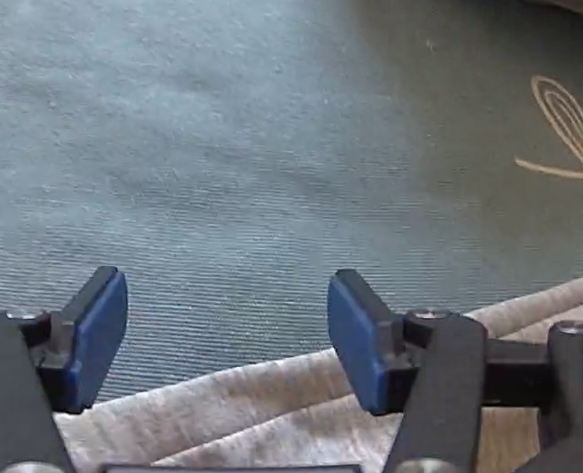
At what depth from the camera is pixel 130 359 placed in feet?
0.65

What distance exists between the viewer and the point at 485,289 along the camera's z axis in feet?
0.78

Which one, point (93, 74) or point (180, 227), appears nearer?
point (180, 227)

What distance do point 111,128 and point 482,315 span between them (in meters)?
0.15

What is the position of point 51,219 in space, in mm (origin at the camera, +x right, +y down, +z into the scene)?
(-80, -4, 216)

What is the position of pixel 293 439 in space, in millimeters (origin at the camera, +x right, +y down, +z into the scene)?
(1, 61, 194)

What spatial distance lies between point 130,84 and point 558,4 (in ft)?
0.78

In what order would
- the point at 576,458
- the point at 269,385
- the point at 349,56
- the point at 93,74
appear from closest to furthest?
the point at 576,458, the point at 269,385, the point at 93,74, the point at 349,56

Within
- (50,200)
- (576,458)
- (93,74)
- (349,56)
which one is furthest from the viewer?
(349,56)

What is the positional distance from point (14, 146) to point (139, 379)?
98mm

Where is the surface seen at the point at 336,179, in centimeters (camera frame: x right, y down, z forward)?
(1.7, -2.1, 25.0)

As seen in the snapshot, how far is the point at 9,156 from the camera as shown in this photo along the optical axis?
22.5cm

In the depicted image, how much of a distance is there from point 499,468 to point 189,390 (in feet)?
0.33

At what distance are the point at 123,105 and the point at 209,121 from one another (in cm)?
3.4

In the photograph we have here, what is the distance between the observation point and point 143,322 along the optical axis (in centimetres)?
20.5

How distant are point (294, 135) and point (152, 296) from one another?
3.41 inches

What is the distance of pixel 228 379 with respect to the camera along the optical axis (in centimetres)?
19.7

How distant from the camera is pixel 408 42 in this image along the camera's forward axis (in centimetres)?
30.2

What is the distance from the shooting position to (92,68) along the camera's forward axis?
25.4 centimetres

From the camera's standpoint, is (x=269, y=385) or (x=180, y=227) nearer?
(x=269, y=385)

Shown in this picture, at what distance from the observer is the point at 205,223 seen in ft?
0.75

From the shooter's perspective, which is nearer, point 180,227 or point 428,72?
point 180,227

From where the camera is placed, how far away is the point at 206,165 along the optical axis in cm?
24.1
